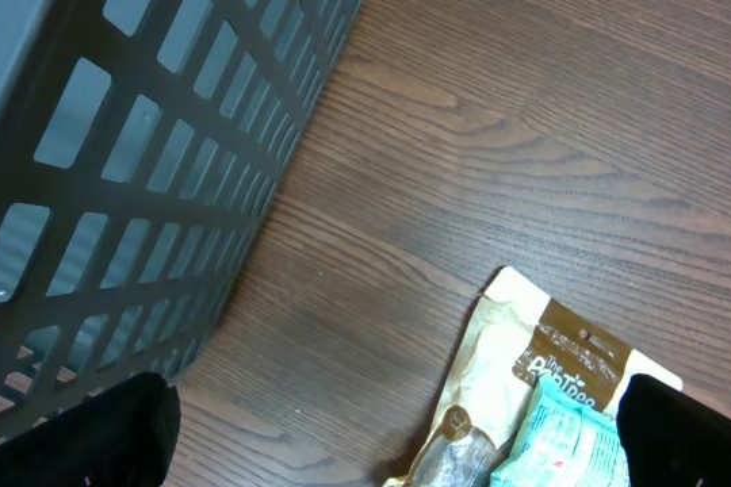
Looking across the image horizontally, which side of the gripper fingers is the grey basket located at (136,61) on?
left

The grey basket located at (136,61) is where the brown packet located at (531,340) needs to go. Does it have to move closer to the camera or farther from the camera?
closer

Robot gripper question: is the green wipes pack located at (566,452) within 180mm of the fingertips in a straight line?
no

